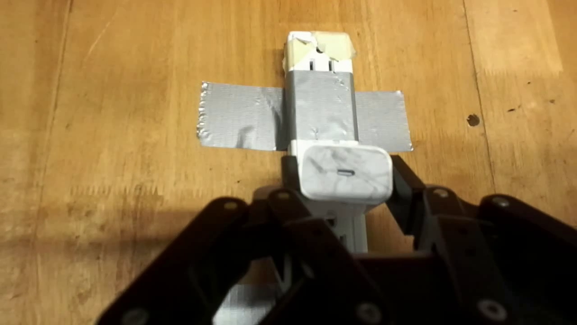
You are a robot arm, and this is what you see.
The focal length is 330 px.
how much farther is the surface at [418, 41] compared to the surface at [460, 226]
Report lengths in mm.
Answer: Looks like 179mm.
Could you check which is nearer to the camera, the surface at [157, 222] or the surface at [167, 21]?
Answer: The surface at [157, 222] is closer.
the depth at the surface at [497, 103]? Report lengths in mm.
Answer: Estimated at 266mm.
